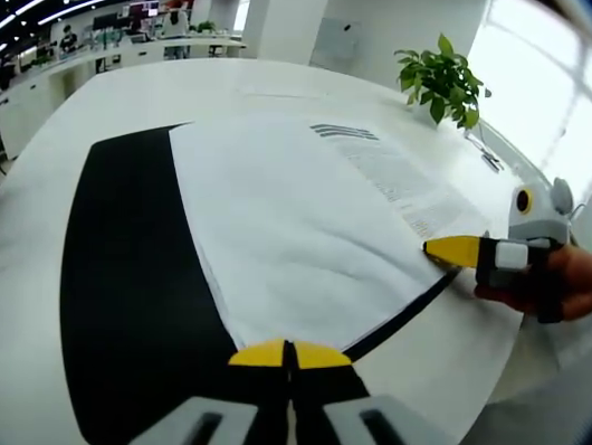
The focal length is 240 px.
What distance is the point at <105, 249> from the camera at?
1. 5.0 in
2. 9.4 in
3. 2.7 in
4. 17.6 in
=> 1. 5.0 in
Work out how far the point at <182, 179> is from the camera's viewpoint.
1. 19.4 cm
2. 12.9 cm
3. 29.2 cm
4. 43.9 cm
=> 1. 19.4 cm
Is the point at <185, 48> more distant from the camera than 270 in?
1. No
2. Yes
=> 1. No
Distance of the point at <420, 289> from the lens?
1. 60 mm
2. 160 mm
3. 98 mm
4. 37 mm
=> 2. 160 mm
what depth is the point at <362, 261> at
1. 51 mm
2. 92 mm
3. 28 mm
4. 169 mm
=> 4. 169 mm
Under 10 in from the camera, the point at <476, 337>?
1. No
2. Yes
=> 2. Yes
